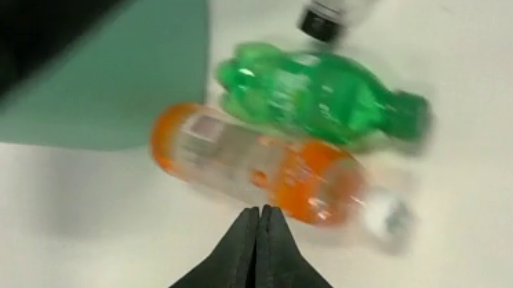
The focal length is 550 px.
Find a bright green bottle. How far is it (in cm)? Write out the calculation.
Pixel: (316, 94)
Edges: (313, 135), (331, 53)
Span in pixels = sqrt((331 - 313)**2 + (135 - 53)**2) = 84 px
Physical span ~ 5.7 cm
Distance = focal length * physical span / span in pixels = 550 * 5.7 / 84 = 37.3 cm
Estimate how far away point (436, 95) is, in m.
0.363
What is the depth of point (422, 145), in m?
0.364
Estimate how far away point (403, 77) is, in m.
0.380
